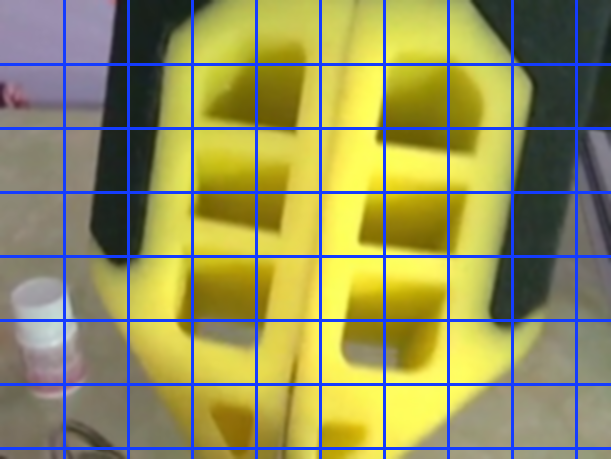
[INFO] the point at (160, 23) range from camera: 10 cm
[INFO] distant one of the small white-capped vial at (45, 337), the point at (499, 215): The small white-capped vial at (45, 337)
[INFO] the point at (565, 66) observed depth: 10 cm
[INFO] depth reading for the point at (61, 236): 53 cm
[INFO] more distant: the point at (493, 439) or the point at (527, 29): The point at (493, 439)
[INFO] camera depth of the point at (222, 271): 10 cm
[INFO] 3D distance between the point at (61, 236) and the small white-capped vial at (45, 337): 16 cm
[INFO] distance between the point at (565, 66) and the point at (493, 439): 30 cm
